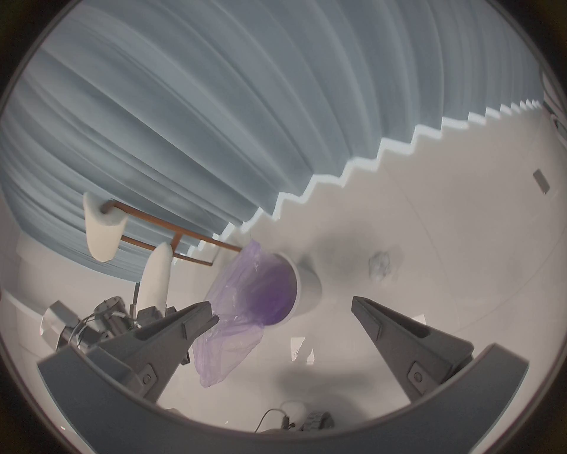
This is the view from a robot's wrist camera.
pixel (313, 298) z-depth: 481mm.
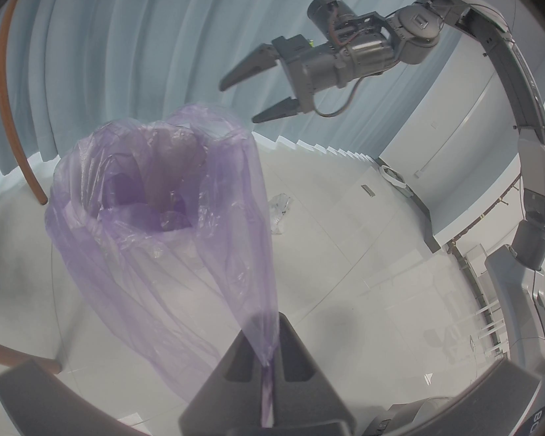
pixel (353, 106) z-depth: 1097mm.
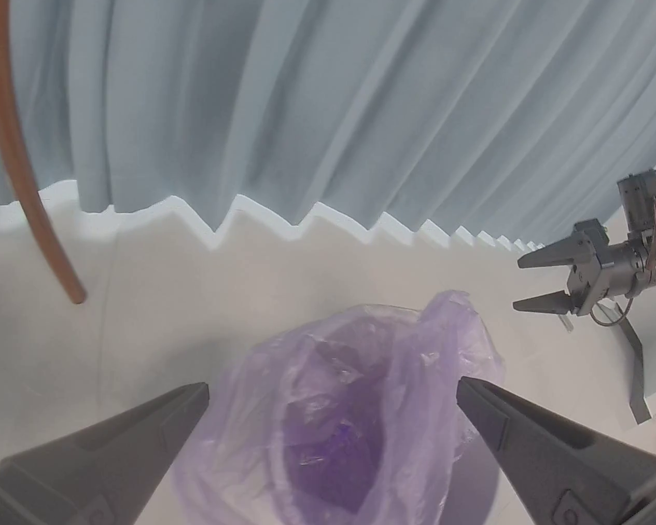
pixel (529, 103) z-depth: 576mm.
